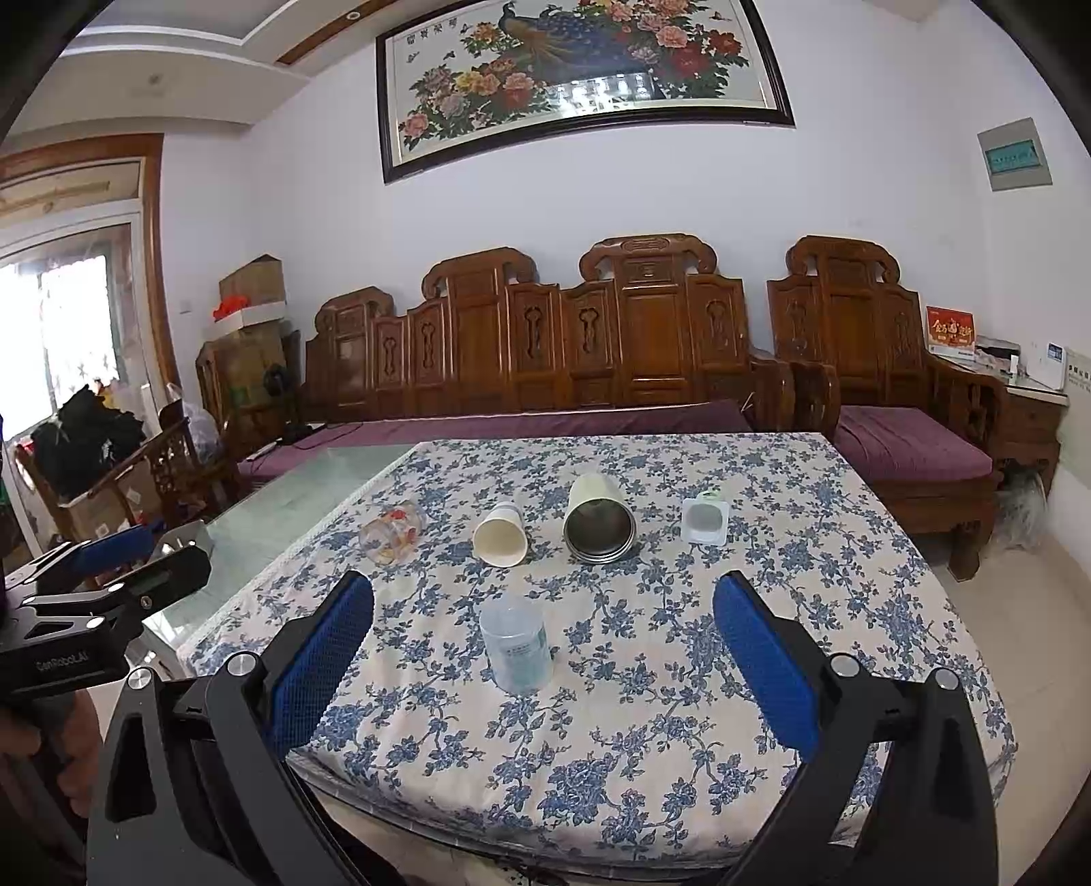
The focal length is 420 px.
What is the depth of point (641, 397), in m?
1.513
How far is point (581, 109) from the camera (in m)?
1.252
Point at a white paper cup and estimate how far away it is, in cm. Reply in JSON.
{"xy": [498, 536], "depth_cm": 53.6}
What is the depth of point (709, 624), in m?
0.392
